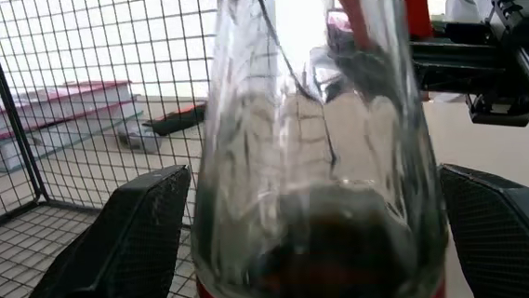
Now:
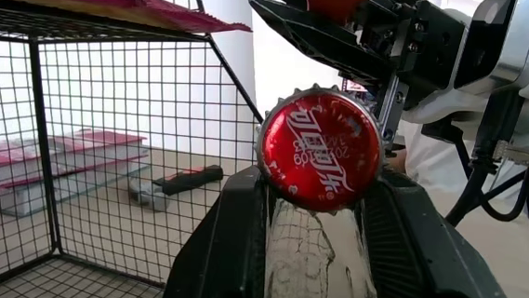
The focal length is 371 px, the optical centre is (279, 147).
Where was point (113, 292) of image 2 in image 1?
hidden
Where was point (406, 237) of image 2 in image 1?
on the gripper
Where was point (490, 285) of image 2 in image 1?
on the gripper
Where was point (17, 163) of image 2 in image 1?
out of view
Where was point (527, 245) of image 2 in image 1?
out of view
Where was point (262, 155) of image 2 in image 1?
moved
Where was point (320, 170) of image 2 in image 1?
moved
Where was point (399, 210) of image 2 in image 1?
on the gripper
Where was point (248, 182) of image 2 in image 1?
on the gripper
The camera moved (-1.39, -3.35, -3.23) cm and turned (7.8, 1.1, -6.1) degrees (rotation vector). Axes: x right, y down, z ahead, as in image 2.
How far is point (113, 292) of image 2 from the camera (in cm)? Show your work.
Match in image 1: hidden, so can't triangulate
Depth ≈ 30.2 cm
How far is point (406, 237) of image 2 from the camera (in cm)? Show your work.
Match in image 1: it moves with the camera, so can't triangulate
Depth ≈ 6.4 cm
